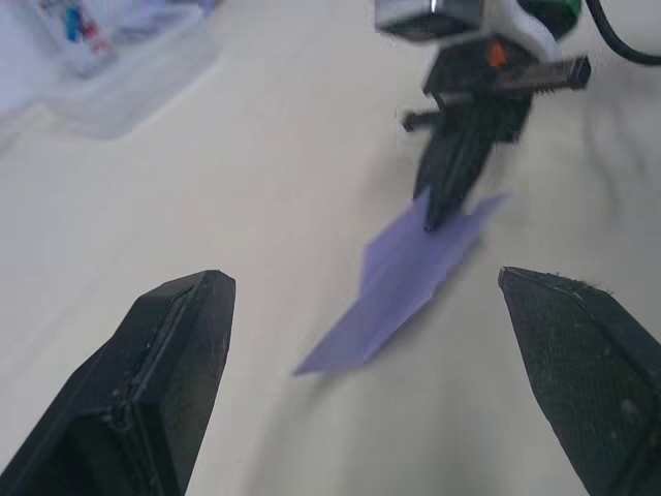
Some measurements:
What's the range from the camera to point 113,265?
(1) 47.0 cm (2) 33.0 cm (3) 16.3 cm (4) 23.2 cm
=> (2) 33.0 cm
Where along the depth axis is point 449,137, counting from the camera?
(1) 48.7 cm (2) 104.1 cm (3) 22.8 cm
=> (3) 22.8 cm
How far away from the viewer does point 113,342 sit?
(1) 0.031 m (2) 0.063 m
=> (2) 0.063 m
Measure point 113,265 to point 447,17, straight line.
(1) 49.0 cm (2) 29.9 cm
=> (2) 29.9 cm
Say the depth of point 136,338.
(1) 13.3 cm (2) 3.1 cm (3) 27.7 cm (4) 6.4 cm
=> (4) 6.4 cm
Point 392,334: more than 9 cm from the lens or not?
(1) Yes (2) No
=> (1) Yes
